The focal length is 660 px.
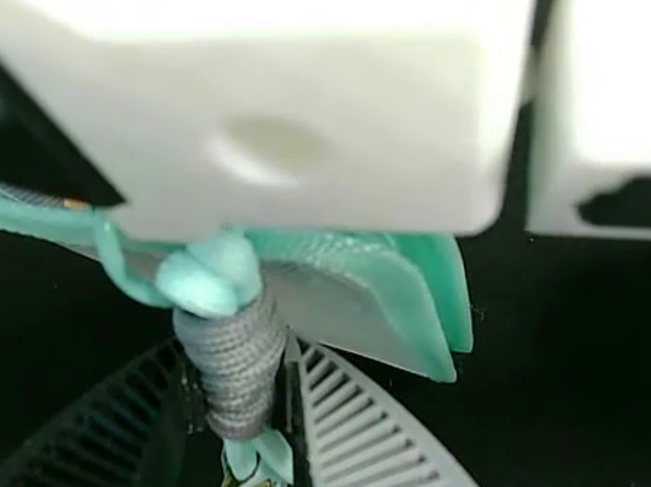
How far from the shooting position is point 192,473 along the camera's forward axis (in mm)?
302

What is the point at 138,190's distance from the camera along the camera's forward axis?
67 mm

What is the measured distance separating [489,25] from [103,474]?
7.6cm

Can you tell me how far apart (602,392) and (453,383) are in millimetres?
58

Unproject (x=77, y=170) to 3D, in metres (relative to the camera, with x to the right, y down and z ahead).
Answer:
(-0.025, -0.007, 0.064)

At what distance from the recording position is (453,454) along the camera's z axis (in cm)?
28.9

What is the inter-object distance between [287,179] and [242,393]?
6.7 centimetres

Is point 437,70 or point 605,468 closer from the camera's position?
point 437,70

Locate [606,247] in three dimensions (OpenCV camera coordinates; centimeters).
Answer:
(11.7, 0.2, 28.9)

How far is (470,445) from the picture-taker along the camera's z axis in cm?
28.8

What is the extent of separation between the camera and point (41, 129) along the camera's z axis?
60mm

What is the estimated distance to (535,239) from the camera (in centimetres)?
29.4

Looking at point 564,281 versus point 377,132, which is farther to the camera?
point 564,281

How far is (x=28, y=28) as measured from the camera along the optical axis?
2.05 inches

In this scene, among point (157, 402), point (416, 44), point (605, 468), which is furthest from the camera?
point (605, 468)

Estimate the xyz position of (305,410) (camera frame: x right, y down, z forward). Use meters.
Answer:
(-0.003, 0.027, 0.105)

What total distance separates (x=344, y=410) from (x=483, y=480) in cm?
20.5

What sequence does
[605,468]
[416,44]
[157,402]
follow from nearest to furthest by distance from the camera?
1. [416,44]
2. [157,402]
3. [605,468]

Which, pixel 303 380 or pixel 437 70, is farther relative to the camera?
pixel 303 380

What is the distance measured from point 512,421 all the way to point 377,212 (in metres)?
0.244

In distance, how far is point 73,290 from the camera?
1.067 feet

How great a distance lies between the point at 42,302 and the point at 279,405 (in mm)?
241

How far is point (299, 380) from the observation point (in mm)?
115
